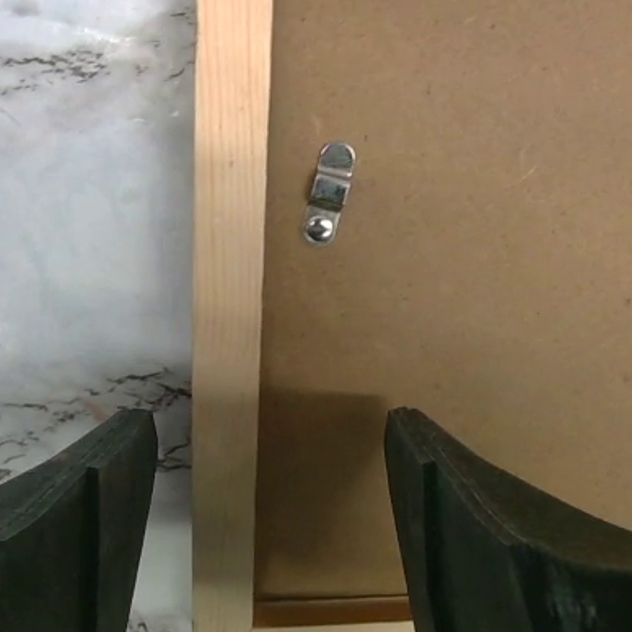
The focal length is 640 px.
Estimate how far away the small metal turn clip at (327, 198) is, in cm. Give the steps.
Real span ≈ 2.3 cm
Endpoints: (316, 244), (342, 141)
Apparent span = √((342 − 316)² + (244 − 141)²) = 106 px
Distance = focal length × real span ÷ apparent span = 640 × 2.3 ÷ 106 = 13.9 cm
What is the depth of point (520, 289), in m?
0.155
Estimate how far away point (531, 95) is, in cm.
14.4
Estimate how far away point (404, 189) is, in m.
0.146
